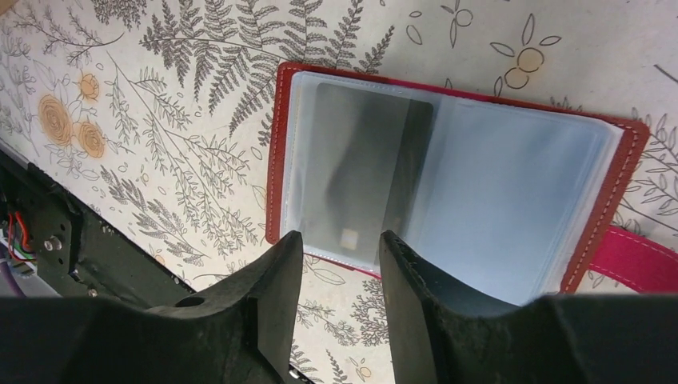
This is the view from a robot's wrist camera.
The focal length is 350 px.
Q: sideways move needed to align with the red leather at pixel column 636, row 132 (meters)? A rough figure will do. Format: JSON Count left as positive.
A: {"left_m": -0.11}
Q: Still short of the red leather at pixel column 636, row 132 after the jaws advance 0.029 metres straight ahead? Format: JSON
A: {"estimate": false}
